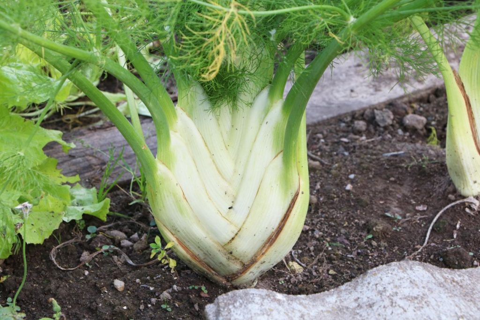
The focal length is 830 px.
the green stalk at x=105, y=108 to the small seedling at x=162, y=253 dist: 10.3 centimeters
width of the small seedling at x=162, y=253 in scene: 1.8 centimeters
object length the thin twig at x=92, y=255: 7.7 centimeters
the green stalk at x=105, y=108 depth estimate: 51.2 centimeters
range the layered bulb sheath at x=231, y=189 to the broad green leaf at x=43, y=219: 13.5 centimeters
